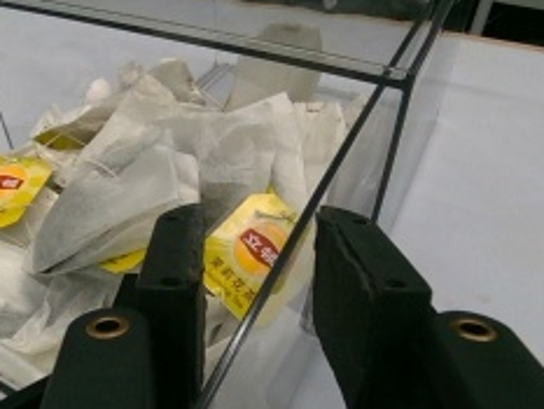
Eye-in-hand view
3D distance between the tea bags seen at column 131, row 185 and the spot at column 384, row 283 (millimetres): 106
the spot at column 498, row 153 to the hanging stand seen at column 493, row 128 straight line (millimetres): not visible
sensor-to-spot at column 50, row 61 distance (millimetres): 184
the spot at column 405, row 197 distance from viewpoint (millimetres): 267
